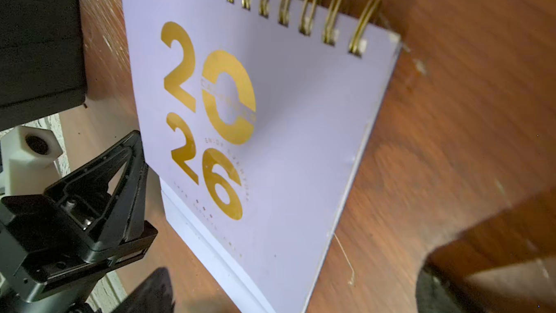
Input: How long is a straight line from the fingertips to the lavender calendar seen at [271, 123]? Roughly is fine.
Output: About 6 cm straight-line.
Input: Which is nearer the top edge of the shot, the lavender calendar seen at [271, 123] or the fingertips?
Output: The lavender calendar seen at [271, 123] is closer to the top edge than the fingertips.
